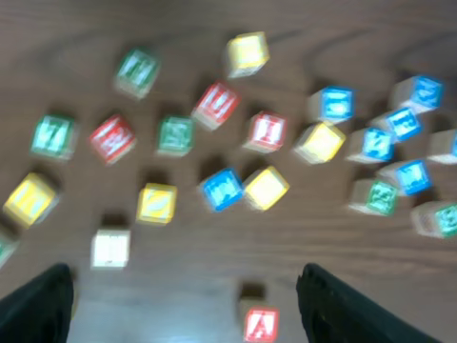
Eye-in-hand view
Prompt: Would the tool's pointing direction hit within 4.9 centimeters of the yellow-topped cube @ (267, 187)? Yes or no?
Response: No

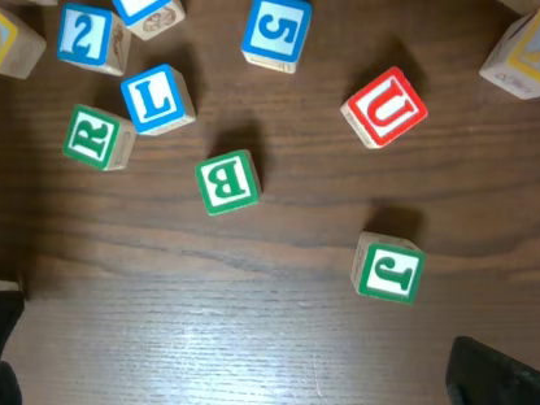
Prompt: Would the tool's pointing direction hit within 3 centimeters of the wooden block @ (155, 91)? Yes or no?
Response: No

